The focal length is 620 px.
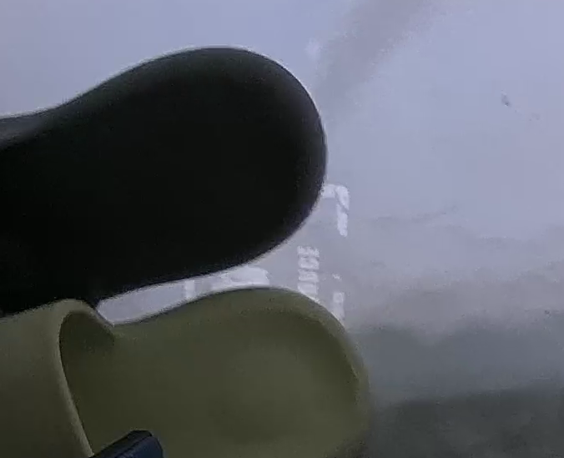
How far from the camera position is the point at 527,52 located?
8.34 inches

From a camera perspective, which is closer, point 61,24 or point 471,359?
point 61,24

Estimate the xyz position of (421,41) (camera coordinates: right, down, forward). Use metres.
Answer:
(0.049, -0.069, 0.217)

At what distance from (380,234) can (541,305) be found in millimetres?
81

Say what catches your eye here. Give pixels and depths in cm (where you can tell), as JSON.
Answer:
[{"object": "white cloth", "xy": [451, 59], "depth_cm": 21.8}, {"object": "olive-green slipper", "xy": [218, 393]}]

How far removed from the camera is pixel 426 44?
21.7cm

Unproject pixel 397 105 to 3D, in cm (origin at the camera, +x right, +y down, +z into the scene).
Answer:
(4.3, -4.7, 23.0)

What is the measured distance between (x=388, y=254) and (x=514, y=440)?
10.5cm

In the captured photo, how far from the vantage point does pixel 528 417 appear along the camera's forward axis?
26.3 cm

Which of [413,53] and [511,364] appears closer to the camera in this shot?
[413,53]

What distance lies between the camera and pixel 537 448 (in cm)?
25.0

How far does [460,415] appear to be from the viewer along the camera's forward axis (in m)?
0.272

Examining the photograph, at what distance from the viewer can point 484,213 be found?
0.803ft

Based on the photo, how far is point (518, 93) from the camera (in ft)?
0.721

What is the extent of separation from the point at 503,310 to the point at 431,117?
0.314 ft

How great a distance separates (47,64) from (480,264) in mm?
201

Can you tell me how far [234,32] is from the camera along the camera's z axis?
0.226m
